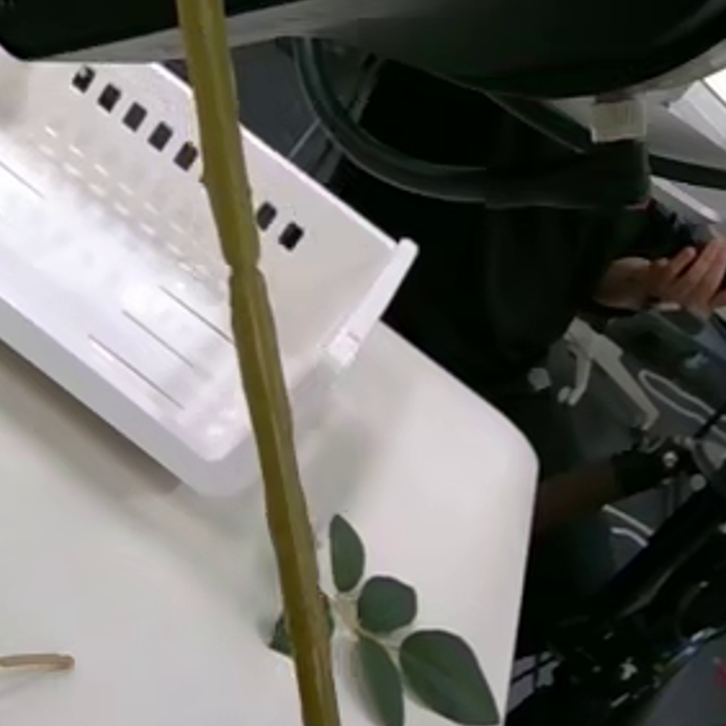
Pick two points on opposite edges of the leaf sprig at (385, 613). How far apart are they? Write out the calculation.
True size ≈ 11.6 cm
Edge pixels: (335, 519), (440, 714)
Apparent size = √((440 - 335)² + (714 - 519)²) = 221 px
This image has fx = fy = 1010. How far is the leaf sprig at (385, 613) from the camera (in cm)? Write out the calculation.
Depth = focal length × true size / apparent size = 1010 × 11.6 / 221 = 53.0 cm
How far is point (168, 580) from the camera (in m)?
0.500
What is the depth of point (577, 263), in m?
1.354
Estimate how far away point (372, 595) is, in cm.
57.0
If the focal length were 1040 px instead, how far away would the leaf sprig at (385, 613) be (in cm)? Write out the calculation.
Depth = focal length × true size / apparent size = 1040 × 11.6 / 221 = 54.6 cm
